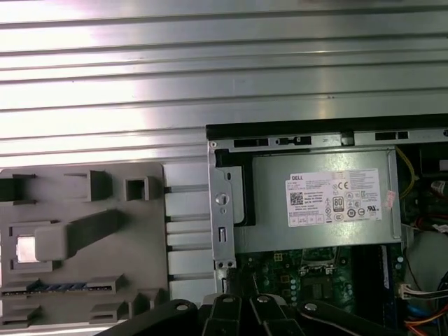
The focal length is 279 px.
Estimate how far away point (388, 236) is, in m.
0.225
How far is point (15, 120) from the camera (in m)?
0.379
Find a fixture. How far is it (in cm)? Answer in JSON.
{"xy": [105, 276], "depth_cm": 36.8}
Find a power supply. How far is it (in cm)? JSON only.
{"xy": [319, 200], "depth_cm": 22.4}
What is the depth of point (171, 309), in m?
0.100
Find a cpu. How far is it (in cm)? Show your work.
Pixel: (27, 249)
Opposite edges: (25, 236), (27, 263)
Size in pixels = sqrt((27 - 25)**2 + (263 - 236)**2) = 27 px
Actual size ~ 3.4 cm
Depth = focal length * actual size / size in pixels = 279 * 3.4 / 27 = 35.1 cm
